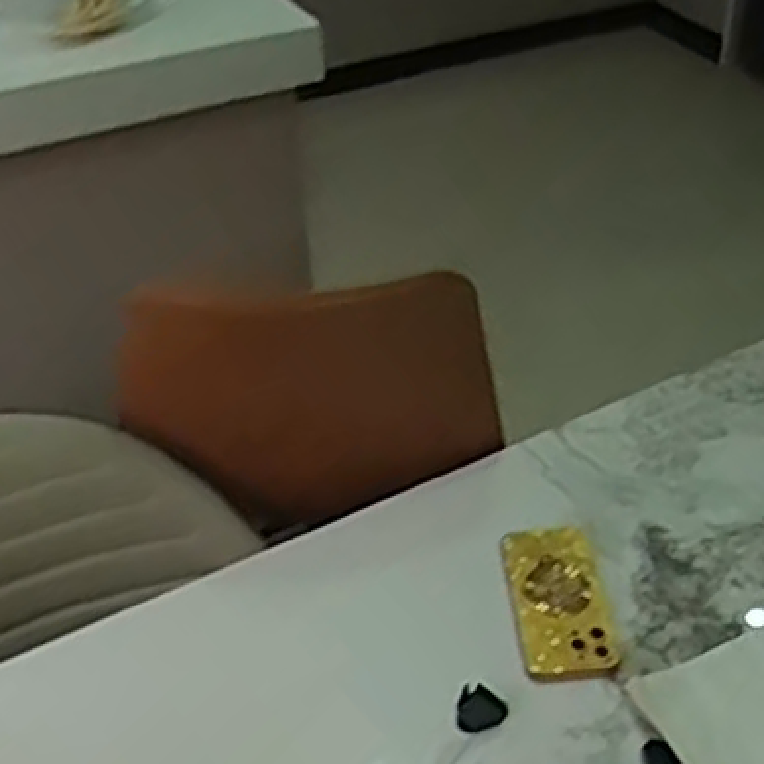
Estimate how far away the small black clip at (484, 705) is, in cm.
90.5
